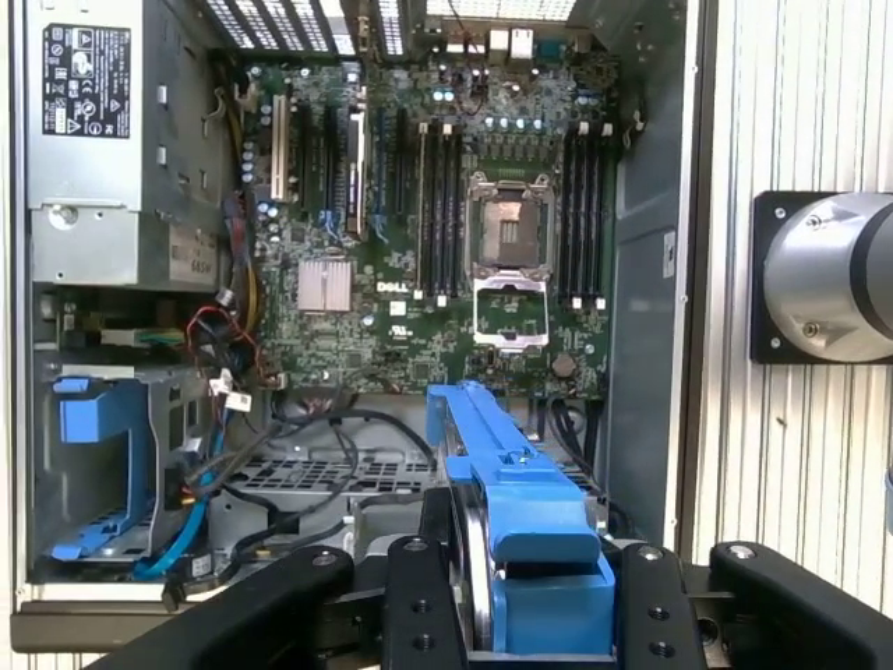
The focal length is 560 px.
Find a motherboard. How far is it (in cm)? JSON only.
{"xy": [433, 215], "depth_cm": 48.2}
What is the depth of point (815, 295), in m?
0.465
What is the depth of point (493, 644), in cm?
10.1
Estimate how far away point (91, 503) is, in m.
0.394
